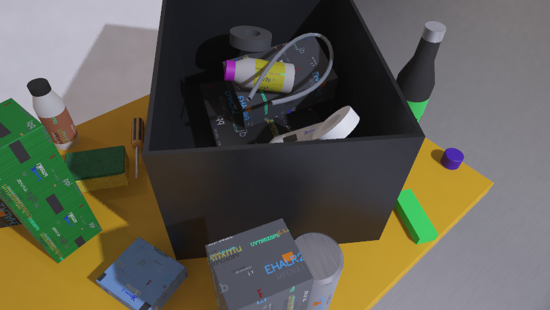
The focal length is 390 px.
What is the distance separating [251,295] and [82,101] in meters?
0.916

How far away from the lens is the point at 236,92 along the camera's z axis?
24.43 inches

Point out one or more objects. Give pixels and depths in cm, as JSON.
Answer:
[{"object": "sponge", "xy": [99, 168], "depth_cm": 61.8}, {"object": "bottle", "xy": [53, 114], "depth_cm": 63.5}, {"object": "box", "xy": [32, 178], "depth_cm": 44.9}]

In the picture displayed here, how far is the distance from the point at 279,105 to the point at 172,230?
0.266 m

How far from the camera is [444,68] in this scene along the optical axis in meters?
2.091

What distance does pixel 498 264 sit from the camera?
4.327 ft

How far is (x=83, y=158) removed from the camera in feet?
2.069

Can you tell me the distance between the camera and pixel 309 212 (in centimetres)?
50.7

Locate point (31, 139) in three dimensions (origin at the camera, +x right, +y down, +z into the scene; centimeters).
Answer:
(-26.1, -1.6, 42.5)

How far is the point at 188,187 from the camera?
0.439 m

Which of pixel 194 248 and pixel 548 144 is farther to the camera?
pixel 548 144

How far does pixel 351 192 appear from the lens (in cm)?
48.6

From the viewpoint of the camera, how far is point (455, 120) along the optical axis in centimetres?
181.1

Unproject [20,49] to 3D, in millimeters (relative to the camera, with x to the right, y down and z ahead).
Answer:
(-559, -232, 872)

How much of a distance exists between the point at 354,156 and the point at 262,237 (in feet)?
0.494

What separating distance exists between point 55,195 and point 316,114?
418mm

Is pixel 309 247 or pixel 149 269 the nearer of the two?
pixel 309 247

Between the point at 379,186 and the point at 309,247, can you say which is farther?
the point at 379,186
